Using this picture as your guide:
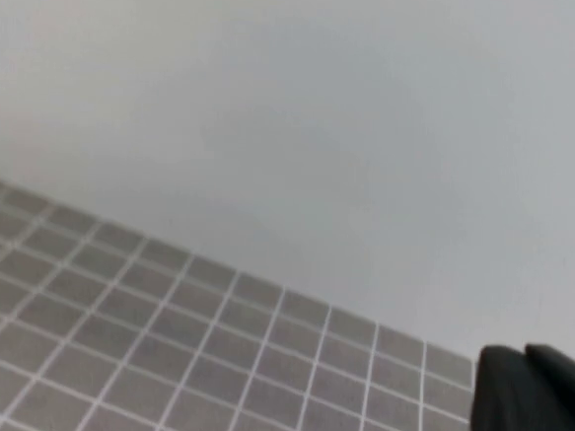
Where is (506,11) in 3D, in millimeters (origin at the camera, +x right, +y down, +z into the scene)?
(153, -143, 427)

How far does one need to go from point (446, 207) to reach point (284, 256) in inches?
6.31

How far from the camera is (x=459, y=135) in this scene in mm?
475

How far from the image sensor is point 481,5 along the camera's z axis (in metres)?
0.43

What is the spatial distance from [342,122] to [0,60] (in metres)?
0.32

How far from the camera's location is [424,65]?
0.46 meters

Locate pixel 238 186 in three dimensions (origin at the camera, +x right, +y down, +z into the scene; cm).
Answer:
(-4.5, -2.6, 54.9)

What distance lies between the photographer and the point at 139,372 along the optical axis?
0.47 metres

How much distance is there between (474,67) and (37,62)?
372mm

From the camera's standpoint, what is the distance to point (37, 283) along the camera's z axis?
0.52 m

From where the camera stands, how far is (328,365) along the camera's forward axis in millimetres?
534

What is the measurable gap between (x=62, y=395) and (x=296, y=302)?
24.3 cm

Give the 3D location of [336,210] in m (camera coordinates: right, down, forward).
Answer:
(0.044, -0.004, 0.536)

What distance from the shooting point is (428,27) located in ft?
1.46

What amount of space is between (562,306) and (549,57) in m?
0.22

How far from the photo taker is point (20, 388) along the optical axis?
42.9 centimetres

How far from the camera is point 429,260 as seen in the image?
0.54 meters
